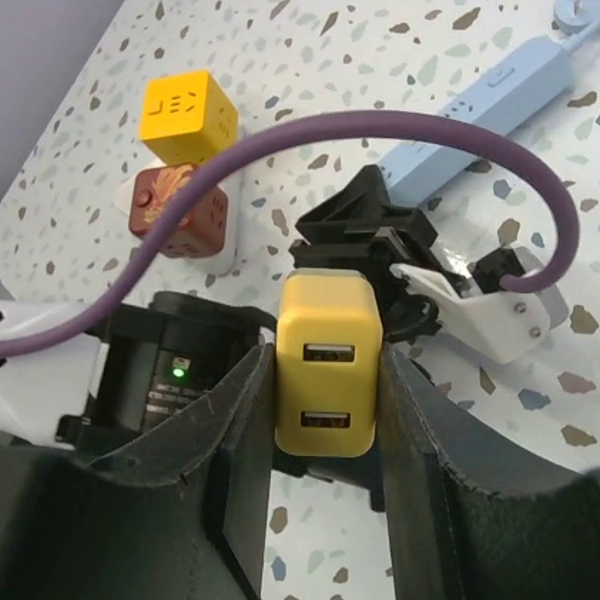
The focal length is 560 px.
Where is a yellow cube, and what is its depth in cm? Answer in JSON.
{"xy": [187, 109], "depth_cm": 44.4}
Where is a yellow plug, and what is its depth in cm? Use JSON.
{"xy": [327, 376], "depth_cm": 13.5}
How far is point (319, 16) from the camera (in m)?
0.53
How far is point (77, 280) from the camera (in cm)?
59.3
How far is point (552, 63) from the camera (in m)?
0.36
